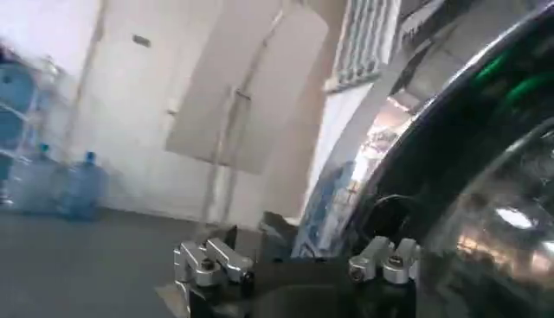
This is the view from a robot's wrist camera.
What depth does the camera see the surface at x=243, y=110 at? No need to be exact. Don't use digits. One hundred thirty-two centimetres.
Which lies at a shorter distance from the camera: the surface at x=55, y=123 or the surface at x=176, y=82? The surface at x=55, y=123.
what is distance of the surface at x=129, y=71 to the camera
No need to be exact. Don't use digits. Two hundred fifty-eight centimetres.
